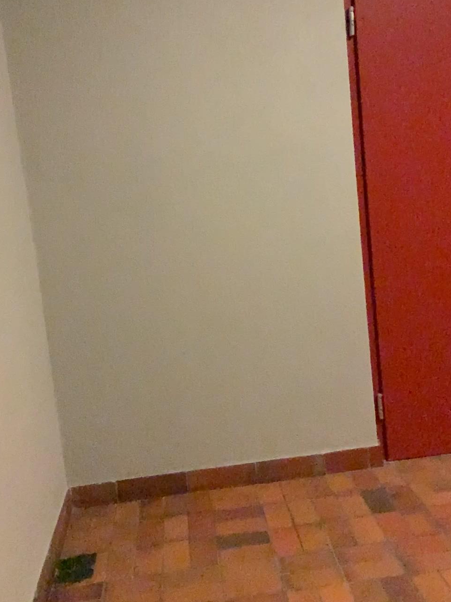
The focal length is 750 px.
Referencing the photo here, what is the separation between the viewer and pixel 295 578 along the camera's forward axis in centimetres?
254

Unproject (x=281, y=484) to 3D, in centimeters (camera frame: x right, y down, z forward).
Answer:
(24, 77, 323)

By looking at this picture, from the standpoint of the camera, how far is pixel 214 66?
295 cm

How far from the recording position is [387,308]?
3.24m

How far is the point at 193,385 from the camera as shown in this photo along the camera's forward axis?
10.5ft

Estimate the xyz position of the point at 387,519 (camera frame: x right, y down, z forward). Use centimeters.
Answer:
(61, 82, 287)

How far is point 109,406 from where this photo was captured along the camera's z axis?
10.5 ft

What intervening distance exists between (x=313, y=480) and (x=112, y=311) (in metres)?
1.11

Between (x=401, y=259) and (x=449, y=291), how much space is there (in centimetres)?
26

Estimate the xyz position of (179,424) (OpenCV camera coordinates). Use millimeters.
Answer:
(-196, 527, 3242)

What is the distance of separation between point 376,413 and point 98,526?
1.27 m

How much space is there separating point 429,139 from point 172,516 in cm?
187

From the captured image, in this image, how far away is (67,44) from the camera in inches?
114

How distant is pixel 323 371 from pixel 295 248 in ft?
1.81

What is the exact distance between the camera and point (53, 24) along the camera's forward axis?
9.44 feet

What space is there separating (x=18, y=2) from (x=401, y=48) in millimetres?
1555

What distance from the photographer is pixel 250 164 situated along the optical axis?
3040 millimetres

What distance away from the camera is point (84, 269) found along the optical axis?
10.1ft
